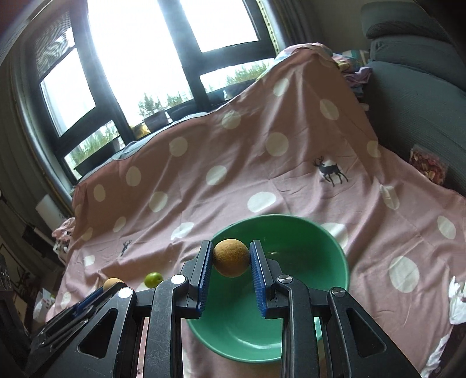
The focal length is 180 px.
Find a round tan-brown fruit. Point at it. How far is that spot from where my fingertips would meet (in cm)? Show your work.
Where the fingertips would meet: pixel (233, 249), depth ≈ 12.9 cm
Round tan-brown fruit: pixel (231, 257), depth ≈ 10.5 cm
Ahead = object depth − fingertip depth = 10.5 − 12.9 = -2.4 cm
Right of the fingertips ≈ -0.2 cm
Down from the fingertips ≈ -0.1 cm
Distance = √(ahead² + right² + down²) = √((-2.4)² + (-0.2)² + (-0.1)²) = 2.4 cm
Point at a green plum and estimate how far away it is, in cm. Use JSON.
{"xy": [153, 280], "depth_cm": 30.1}
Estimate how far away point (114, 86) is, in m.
0.852
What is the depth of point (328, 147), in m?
0.421
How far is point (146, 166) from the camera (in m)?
0.574
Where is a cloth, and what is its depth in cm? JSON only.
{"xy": [262, 174], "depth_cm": 48.5}
